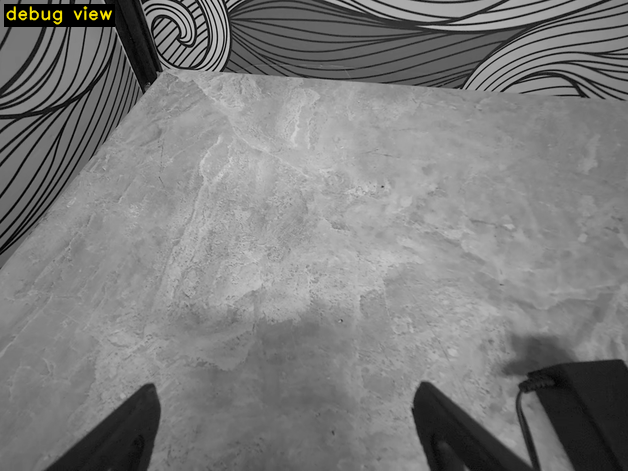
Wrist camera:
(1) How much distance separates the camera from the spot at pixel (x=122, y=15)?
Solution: Depth: 33.9 centimeters.
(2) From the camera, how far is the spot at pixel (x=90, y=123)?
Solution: I'd estimate 30.2 centimeters.
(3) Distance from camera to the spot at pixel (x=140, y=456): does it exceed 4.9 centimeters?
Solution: yes
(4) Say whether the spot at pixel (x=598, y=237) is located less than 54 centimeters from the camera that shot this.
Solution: yes
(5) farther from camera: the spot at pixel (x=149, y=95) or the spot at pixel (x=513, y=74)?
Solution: The spot at pixel (x=513, y=74) is the farther one.
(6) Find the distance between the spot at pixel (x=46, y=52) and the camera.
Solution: Close to 24.4 centimeters.
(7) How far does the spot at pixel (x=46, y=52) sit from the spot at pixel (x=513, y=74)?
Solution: approx 54.9 centimeters
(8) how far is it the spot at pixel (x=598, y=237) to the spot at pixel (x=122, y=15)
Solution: Somewhere around 57.2 centimeters.
